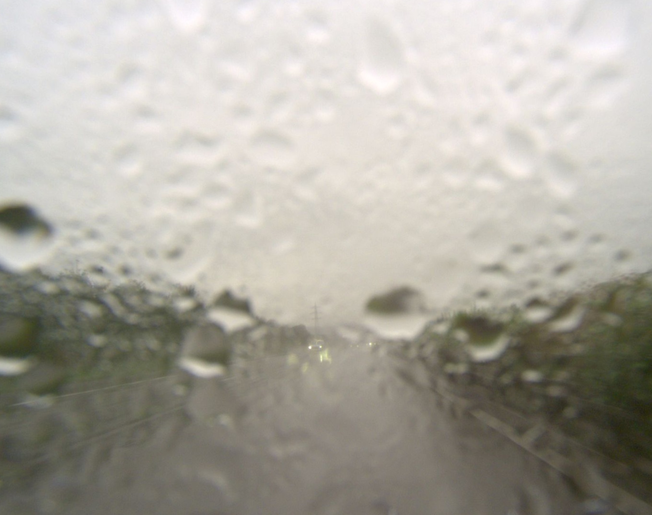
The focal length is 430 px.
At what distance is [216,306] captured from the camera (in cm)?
6009

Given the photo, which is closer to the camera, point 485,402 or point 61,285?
point 485,402

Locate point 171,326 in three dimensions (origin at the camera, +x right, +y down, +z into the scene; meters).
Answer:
(-16.21, 7.51, 46.83)

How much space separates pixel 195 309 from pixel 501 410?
51.1 meters

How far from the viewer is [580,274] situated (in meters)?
4.77

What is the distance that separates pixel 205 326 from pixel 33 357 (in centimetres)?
3066

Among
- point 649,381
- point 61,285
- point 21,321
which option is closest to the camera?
point 649,381

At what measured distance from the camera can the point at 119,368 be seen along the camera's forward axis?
96.0 ft

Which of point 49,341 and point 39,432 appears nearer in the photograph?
point 39,432

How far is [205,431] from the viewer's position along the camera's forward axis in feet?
26.1

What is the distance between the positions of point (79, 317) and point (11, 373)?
41.3 ft

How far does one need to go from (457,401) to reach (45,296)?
2814 cm

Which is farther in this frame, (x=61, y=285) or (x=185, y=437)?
(x=61, y=285)

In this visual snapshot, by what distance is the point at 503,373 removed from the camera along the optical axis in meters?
10.1

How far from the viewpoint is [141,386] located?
54.9 ft

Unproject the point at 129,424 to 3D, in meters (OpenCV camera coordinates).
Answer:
(-4.20, 3.59, 9.12)

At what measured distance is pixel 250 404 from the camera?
37.4 feet

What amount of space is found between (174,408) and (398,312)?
9.64 m

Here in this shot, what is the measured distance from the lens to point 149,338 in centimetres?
3828

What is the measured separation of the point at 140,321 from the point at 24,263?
47.8 feet

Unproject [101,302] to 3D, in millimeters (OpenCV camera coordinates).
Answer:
(-18646, 4012, 37694)

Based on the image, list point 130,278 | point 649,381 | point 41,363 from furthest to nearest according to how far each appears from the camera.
point 130,278 > point 41,363 > point 649,381

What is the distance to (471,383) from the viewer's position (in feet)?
38.8
